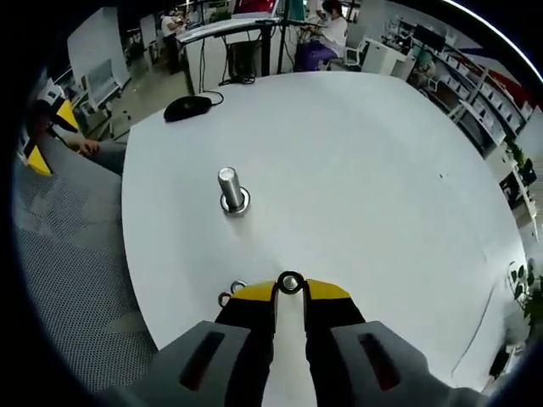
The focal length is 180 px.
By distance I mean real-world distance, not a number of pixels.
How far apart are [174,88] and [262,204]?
114.79 inches

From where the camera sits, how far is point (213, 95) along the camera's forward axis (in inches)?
14.17

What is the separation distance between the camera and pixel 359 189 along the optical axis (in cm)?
24.8

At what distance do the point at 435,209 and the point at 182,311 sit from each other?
1.389ft

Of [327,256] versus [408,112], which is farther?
[408,112]

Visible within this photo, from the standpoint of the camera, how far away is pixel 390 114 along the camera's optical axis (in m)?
0.38

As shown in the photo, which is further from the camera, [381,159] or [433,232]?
[381,159]

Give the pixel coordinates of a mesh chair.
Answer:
(59, 254)

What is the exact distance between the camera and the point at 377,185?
0.26 meters

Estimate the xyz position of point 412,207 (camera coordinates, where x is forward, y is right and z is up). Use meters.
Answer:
(0.242, 0.215, -0.008)

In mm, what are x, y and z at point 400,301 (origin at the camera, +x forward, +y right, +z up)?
(171, 153, -129)

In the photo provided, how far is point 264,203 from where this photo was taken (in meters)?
0.23

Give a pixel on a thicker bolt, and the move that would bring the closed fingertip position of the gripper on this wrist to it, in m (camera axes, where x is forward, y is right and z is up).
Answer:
(230,190), offset (0.047, -0.064, 0.068)

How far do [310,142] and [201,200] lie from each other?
0.20m

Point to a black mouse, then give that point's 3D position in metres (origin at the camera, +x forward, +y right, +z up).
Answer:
(188,107), at (0.296, -0.195, 0.198)

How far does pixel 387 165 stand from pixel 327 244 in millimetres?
194

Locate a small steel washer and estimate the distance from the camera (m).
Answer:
(290, 282), 0.131 m

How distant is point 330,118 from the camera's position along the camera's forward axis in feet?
1.09

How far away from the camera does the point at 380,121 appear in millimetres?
354

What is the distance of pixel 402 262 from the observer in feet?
0.65

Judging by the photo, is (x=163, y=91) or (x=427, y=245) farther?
(x=163, y=91)
